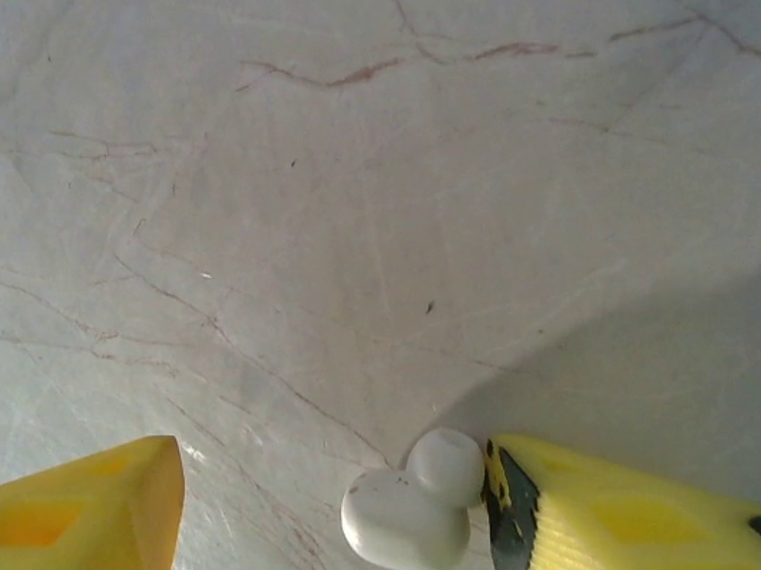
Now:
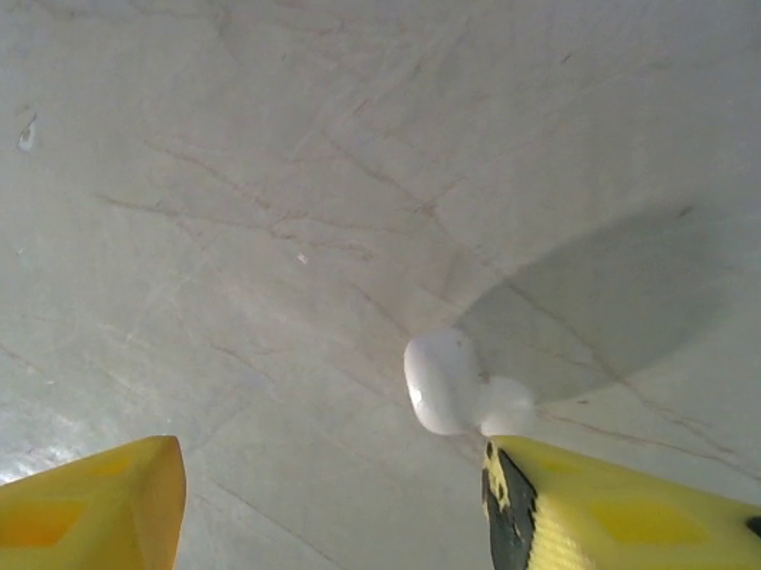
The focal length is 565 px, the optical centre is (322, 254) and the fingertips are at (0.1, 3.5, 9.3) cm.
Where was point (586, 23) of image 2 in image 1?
[303, 127]
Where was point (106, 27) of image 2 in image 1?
out of view
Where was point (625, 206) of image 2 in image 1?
[376, 306]
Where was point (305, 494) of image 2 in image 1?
out of view
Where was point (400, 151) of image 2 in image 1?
[178, 267]
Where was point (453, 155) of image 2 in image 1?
[221, 267]
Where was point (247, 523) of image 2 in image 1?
out of view
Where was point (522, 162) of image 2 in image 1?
[279, 270]
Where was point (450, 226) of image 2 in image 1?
[234, 338]
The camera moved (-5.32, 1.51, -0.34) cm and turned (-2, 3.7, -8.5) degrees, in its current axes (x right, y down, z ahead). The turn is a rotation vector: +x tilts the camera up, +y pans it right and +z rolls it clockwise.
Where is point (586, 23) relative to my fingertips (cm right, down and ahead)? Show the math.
Same point in image 1: (303, 127)
Lens distortion: small
Without the rotation = (303, 127) rotated by (2, -3.7, 8.5) degrees = (287, 102)
Disparity in x = 287 − 586 = -299 px
Pixels from centre = 287 − 322 = -35 px
Depth = (focal length × move right − pixels from centre × move ahead) ÷ disparity = (565 × (-5.32) − (-35) × (-0.34)) ÷ (-299) = (-3005.8 − 11.9) ÷ (-299) = -3017.7 ÷ (-299) = 10.1 cm
Right of the camera = (x − centre x) × depth ÷ focal length = (586 − 322) × 10.1 ÷ 565 = 4.7 cm
Down from the camera = (y − centre y) × depth ÷ focal length = (23 − 254) × 10.1 ÷ 565 = -4.1 cm
Offset = (right, down, depth) − fingertips = (4.7, -4.1, 10.1) − (0.1, 3.5, 9.3) = (4.6, -7.6, 0.8) cm
Is that point where the fingertips would close? no
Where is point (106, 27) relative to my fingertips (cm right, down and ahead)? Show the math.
Same point in image 1: out of view, so can't triangulate
Estimated depth ≈ 14.4 cm
Right of the camera = (x − centre x) × depth ÷ focal length = (106 − 322) × 14.4 ÷ 565 = -5.5 cm
Down from the camera = (y − centre y) × depth ÷ focal length = (27 − 254) × 14.4 ÷ 565 = -5.8 cm
Offset = (right, down, depth) − fingertips = (-5.5, -5.8, 14.4) − (0.1, 3.5, 9.3) = (-5.6, -9.3, 5.1) cm
Is that point where the fingertips would close? no
